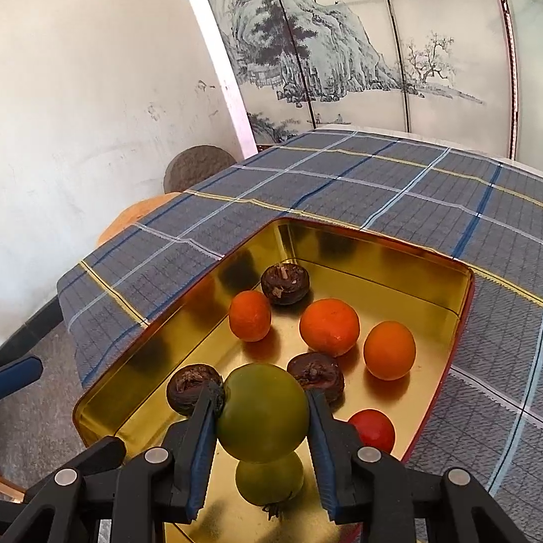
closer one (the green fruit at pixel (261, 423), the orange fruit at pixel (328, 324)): green fruit
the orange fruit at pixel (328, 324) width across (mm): 39
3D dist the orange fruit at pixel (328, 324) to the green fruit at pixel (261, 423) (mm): 108
